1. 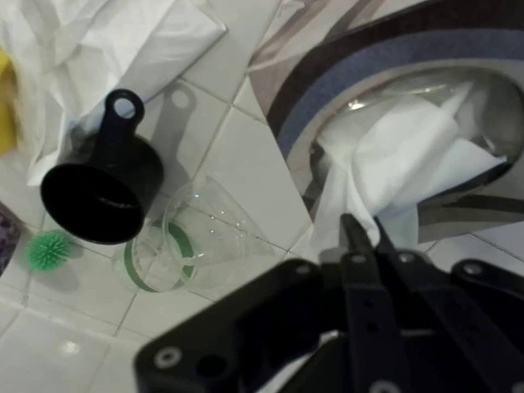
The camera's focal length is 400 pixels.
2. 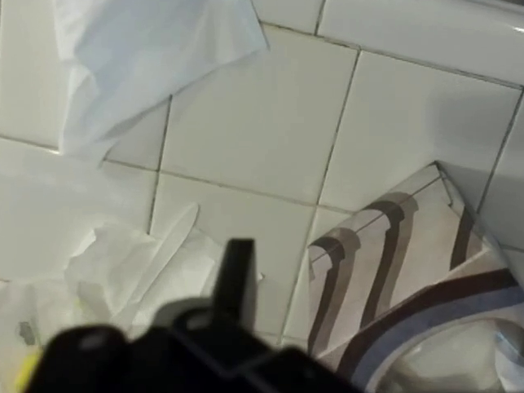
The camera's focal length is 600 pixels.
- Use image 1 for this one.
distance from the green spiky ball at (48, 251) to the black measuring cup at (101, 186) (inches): 3.9
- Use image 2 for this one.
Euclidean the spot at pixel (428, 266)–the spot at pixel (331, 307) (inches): 2.4
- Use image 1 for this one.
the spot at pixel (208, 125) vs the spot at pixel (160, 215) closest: spot at pixel (208, 125)
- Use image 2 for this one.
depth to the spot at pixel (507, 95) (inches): 15.0
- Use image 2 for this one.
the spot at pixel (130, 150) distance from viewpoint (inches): 16.2
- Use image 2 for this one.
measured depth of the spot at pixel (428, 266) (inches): 11.8
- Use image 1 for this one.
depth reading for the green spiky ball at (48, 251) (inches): 15.7
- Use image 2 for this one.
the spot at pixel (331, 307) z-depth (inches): 13.0
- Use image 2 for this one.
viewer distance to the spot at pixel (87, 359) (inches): 4.1
